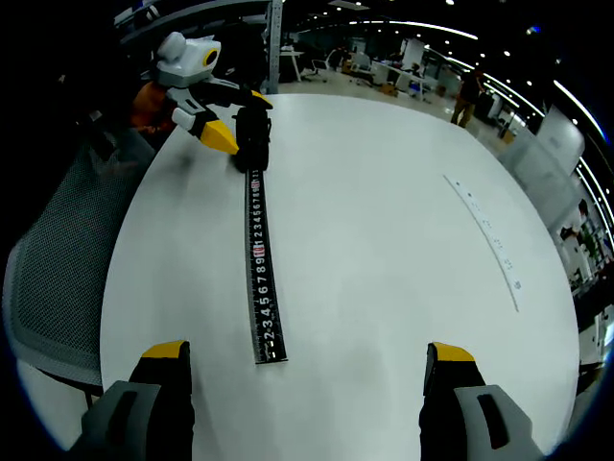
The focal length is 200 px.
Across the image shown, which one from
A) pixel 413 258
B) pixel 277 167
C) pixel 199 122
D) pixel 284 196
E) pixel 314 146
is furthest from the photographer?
pixel 314 146

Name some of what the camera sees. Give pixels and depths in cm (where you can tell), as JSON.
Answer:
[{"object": "black tape measure case", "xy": [254, 130], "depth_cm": 23.9}, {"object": "flat white power strip", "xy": [493, 236]}, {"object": "mesh chair", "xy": [58, 279]}]

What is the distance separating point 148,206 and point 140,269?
0.333 feet

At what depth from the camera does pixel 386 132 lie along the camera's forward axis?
36.2 cm

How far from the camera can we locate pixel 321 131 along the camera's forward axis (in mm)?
332

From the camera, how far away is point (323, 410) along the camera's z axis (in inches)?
5.05

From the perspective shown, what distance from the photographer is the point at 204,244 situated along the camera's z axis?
19.8 centimetres

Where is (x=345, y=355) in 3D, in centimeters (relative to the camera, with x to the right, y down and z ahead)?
(3.2, 9.6, 15.5)

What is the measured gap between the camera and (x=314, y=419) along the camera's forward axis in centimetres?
12.3

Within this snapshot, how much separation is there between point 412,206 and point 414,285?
0.118 metres

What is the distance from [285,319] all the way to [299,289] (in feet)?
0.101

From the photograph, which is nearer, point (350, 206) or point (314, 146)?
point (350, 206)

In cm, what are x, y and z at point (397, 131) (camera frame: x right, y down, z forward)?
(19.8, -25.4, 37.4)

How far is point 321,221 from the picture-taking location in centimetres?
22.5

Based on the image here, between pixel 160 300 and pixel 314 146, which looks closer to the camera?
pixel 160 300

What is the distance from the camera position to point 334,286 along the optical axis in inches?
7.37

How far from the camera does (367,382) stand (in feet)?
0.467

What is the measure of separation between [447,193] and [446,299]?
0.633 feet
